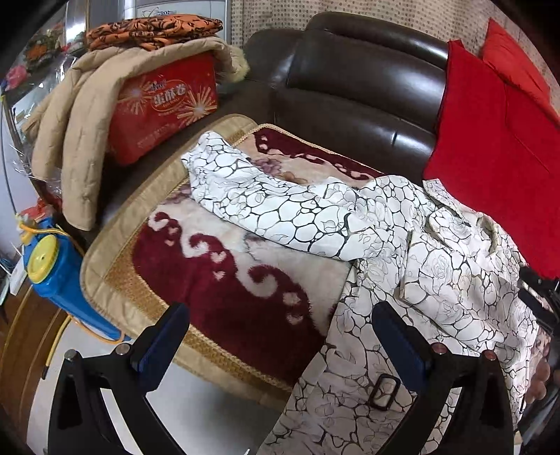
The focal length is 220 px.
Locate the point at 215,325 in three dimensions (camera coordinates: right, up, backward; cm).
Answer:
(-7.8, -10.4, -24.1)

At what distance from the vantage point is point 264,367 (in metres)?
0.219

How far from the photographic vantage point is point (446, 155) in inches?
14.99

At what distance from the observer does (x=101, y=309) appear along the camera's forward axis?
0.269 m

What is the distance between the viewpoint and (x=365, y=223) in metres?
0.251

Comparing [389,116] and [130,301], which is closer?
[130,301]

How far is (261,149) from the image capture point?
48.4 cm

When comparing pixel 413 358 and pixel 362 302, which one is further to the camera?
pixel 362 302

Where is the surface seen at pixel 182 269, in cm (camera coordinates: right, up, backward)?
(-13.4, -4.0, -27.5)

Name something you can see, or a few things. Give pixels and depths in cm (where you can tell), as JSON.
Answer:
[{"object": "red gift box", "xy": [164, 105], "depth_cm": 32.8}, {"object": "white coat", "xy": [430, 244], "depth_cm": 27.1}, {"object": "orange cloth", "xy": [153, 32]}, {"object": "beige jacket", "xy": [70, 133]}, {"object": "red blanket", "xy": [497, 150]}]

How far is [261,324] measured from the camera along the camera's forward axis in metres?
0.236

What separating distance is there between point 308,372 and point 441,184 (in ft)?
1.487

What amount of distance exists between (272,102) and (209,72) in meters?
0.239

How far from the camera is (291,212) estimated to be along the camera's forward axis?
10.48 inches

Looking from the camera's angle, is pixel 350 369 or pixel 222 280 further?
pixel 222 280

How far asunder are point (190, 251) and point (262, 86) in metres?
0.595

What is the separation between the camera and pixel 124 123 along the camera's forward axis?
272mm

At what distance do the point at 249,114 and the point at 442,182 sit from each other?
0.546m
